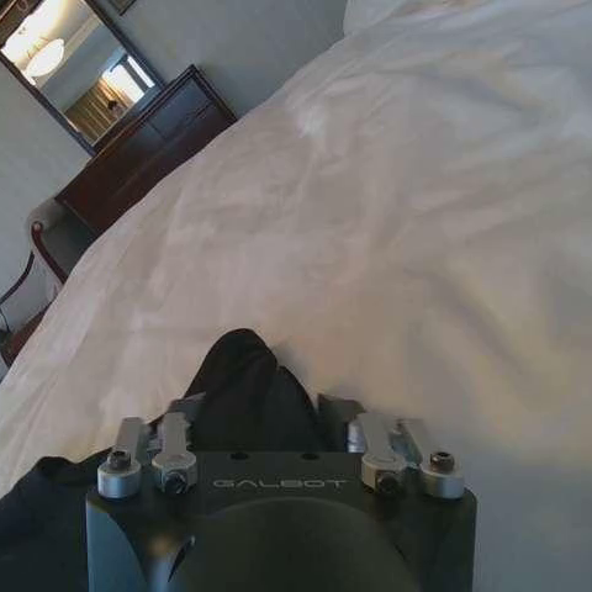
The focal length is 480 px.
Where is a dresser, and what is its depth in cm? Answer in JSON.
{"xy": [186, 116], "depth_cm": 264.0}
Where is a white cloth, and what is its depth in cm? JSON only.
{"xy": [419, 218], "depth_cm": 30.6}
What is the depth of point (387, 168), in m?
0.377
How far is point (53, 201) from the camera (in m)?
2.821
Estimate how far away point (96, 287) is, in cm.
80.9
